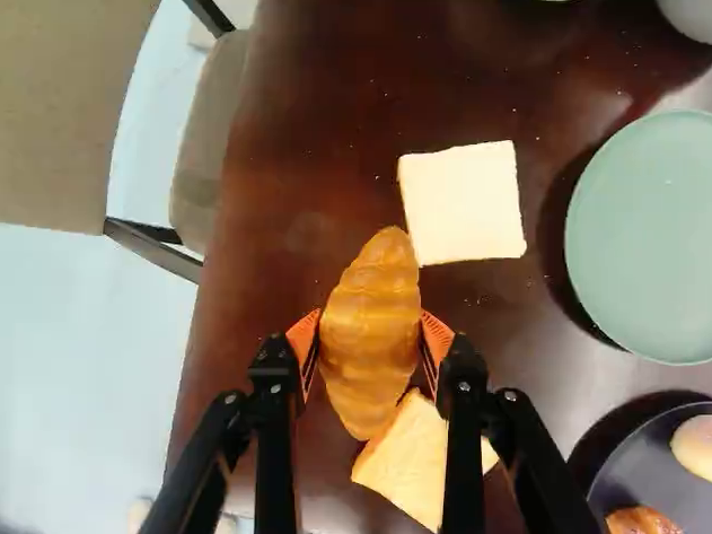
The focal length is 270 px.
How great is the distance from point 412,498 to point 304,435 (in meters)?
0.13

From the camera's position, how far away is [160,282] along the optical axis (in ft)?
3.51

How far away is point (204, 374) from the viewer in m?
0.29

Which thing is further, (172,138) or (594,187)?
(172,138)

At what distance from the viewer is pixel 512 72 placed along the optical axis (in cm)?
27.4

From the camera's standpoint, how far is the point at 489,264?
0.903 ft

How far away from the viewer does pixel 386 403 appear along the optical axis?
16.6 cm

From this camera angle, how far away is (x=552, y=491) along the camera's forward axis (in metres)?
0.08

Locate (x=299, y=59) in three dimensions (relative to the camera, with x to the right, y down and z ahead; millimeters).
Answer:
(-59, -217, 289)

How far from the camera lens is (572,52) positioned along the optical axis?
27.0 centimetres

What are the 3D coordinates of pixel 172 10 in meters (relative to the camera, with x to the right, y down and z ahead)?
(-0.697, -0.972, 1.046)

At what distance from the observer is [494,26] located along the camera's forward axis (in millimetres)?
275

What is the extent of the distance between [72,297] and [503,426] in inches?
61.42

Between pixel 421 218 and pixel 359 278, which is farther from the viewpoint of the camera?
pixel 421 218

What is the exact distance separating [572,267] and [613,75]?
0.21 meters

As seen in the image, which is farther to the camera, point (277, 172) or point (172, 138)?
point (172, 138)

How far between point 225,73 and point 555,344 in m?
0.72
